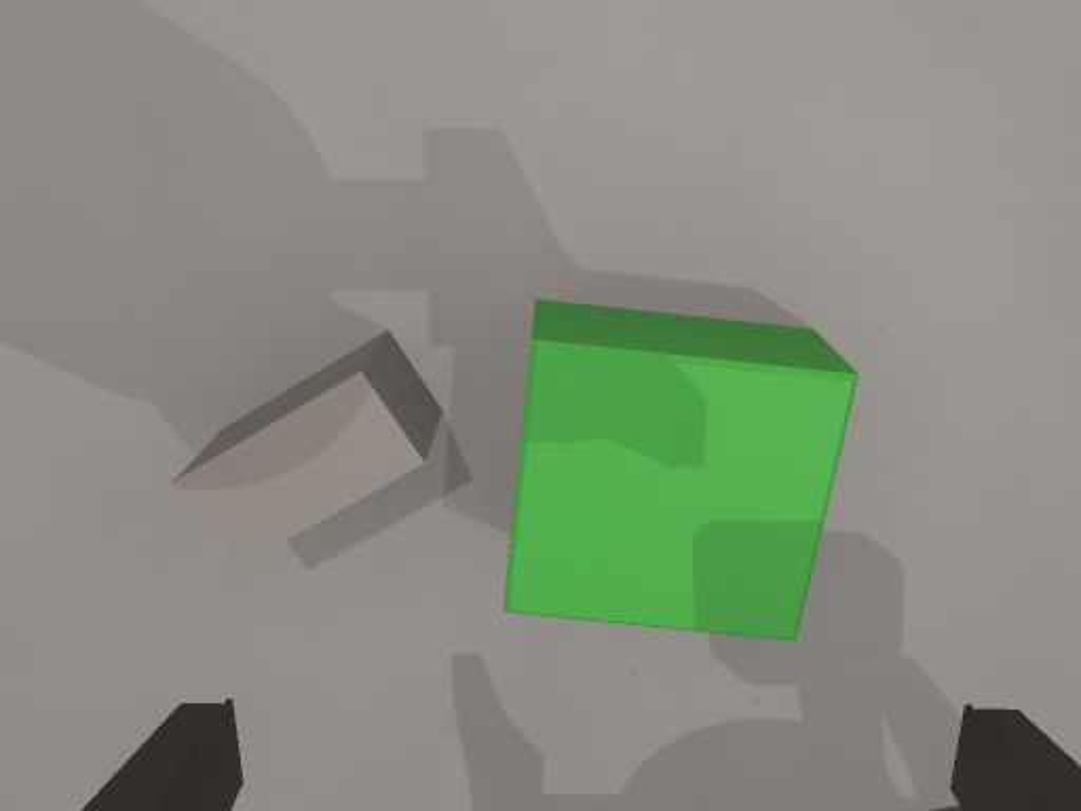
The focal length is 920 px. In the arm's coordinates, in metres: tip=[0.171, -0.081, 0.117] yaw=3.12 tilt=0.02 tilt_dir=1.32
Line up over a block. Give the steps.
Block: pixel (674, 469)
Spot straight below the gripper: (583, 514)
Offset right in the picture ~ 0.016 m
Offset up in the picture ~ 0.008 m
Picture right, in the arm's axes = (cos(yaw), sin(yaw)) = (cos(3.12), sin(3.12)) = (-1.000, 0.022)
Picture up, in the arm's axes = (-sin(yaw), cos(yaw)) = (-0.022, -1.000)
Move = offset right * picture right + offset up * picture up = 0.016 * (-1.000, 0.022) + 0.008 * (-0.022, -1.000) = (-0.016, -0.008) m
New position = tip + move = (0.171, -0.081) + (-0.016, -0.008) = (0.155, -0.089) m
Distance to move = sqrt((-0.016)**2 + (-0.008)**2) = 0.018 m
Lined up already (within 0.02 m)? 0.018 < 0.02, so yes
